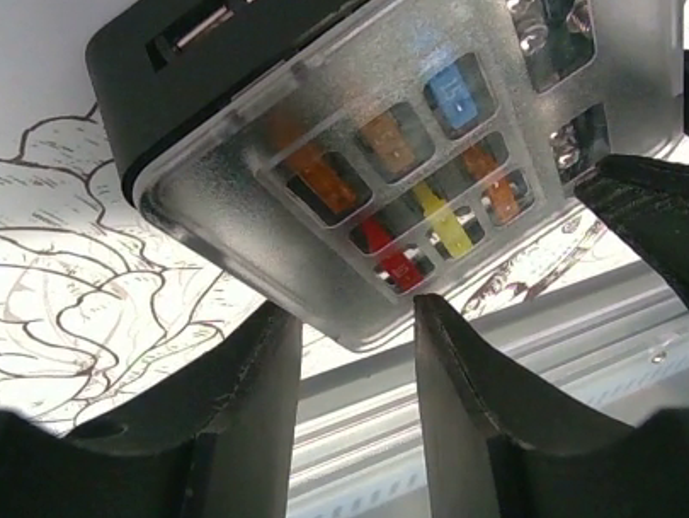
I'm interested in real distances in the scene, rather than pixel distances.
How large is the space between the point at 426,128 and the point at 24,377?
0.405 feet

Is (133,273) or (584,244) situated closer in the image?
(133,273)

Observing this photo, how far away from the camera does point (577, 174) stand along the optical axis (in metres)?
0.130

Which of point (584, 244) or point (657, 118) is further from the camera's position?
point (584, 244)

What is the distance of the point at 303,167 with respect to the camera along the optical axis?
10.0 centimetres

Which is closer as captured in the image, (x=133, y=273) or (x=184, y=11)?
(x=184, y=11)

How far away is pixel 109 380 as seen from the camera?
18.5 cm

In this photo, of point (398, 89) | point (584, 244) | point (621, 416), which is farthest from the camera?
point (621, 416)

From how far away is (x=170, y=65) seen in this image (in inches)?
3.74

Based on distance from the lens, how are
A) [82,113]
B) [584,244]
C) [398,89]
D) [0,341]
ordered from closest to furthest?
[398,89]
[82,113]
[0,341]
[584,244]

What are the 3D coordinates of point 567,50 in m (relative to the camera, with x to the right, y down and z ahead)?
(0.036, -0.033, 0.103)

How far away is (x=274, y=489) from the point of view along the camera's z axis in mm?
101

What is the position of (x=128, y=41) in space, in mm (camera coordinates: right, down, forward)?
(-33, -34, 102)

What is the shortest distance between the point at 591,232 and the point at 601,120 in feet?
0.435

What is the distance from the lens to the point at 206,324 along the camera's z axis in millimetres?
184

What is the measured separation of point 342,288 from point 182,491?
0.244ft

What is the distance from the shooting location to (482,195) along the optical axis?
0.404ft

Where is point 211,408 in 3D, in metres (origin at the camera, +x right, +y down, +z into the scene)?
(-0.016, 0.018, 0.083)

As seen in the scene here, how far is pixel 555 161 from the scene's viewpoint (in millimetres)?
124

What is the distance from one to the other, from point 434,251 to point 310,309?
0.027 meters

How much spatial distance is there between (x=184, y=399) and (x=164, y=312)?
0.090 metres

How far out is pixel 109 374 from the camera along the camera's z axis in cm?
18.3
